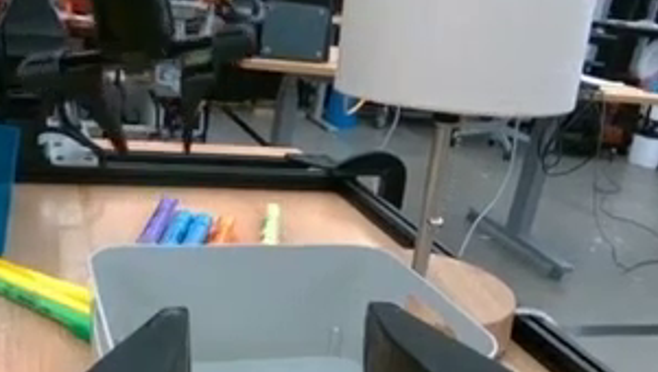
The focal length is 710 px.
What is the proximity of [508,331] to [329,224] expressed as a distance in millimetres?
244

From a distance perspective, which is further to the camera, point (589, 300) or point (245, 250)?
point (589, 300)

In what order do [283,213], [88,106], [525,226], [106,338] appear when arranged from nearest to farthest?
1. [106,338]
2. [88,106]
3. [283,213]
4. [525,226]

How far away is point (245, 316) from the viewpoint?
0.437 meters

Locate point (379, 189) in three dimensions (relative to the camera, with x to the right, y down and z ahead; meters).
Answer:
(0.054, 0.005, 0.856)

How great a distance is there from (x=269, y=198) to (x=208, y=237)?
170 mm

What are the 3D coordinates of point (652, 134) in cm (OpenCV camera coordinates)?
(182.5, -28.9, 446.7)

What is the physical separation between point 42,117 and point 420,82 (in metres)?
0.416

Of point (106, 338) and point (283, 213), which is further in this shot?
point (283, 213)

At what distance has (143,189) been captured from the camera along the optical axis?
2.413ft

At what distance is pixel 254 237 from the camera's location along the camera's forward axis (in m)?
0.659

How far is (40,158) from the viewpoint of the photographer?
695mm

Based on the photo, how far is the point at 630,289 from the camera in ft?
9.882

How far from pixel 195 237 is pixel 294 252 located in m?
0.185

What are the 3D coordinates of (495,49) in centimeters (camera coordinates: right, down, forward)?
(9.6, -8.1, 44.7)

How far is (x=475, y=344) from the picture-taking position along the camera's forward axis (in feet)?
1.250

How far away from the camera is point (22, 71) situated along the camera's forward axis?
516mm

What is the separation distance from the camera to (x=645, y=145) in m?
4.494

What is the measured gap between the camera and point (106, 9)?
49.3cm

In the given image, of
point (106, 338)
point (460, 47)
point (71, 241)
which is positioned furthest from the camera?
point (71, 241)

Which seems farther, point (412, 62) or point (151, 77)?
point (151, 77)

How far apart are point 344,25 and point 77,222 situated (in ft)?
0.996

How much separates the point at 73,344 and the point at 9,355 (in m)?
0.041
